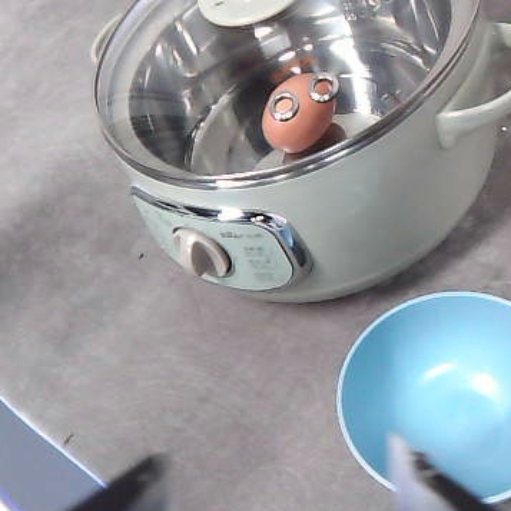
Up or down in image to aim the jaws at the reddish-brown egg - Up.
range to the reddish-brown egg - 43 cm.
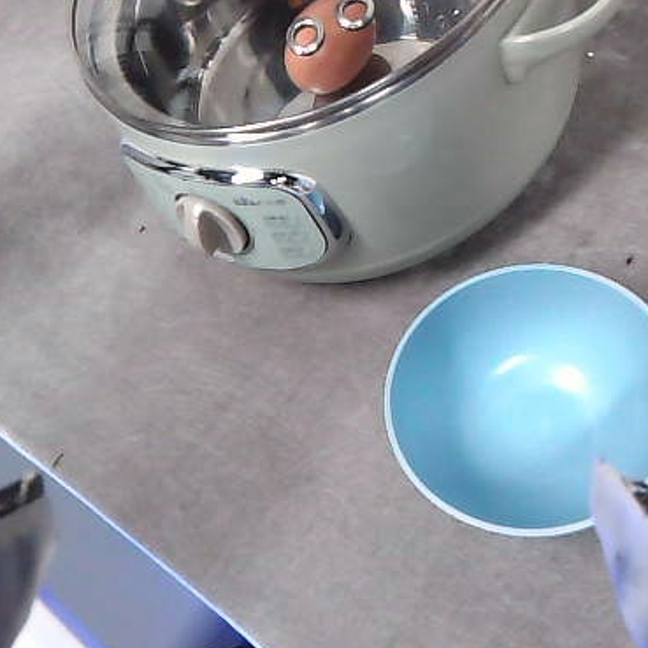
Up or down in image to aim the jaws at the reddish-brown egg - Up.
range to the plate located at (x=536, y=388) - 37 cm.
